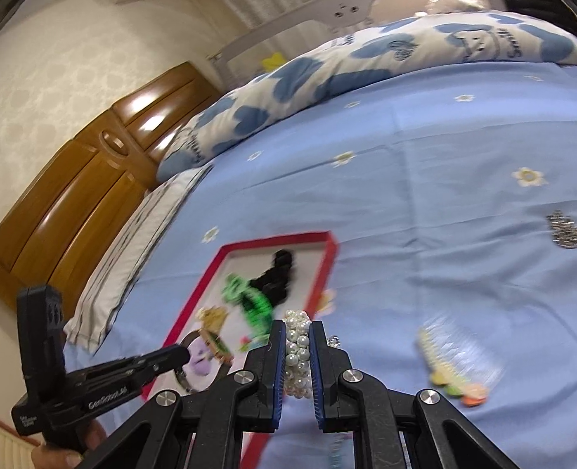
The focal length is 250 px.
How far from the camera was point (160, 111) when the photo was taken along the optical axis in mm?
1217

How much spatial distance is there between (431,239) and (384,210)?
0.084 m

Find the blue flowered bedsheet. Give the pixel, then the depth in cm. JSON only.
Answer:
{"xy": [433, 152], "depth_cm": 34.9}

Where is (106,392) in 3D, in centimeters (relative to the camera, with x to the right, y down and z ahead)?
(-12.1, 9.8, 11.0)

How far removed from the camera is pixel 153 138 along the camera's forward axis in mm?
1161

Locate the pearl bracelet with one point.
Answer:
(297, 350)

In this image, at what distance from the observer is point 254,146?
81.2 centimetres

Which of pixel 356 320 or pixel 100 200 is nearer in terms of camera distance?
pixel 356 320

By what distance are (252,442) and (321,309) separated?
0.158m

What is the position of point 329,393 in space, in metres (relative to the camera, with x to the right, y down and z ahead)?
(0.013, 0.049, 0.067)

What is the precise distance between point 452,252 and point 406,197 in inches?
4.41

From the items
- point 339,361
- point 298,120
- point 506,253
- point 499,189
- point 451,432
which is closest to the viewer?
point 451,432

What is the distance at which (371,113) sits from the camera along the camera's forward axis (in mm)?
556

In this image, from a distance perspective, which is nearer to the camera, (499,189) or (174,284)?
(499,189)

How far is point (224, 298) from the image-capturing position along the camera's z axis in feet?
1.204

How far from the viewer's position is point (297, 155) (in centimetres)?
58.6

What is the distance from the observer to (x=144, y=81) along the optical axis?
1.189m

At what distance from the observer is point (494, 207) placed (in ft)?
0.756

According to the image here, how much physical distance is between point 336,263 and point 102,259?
0.944m
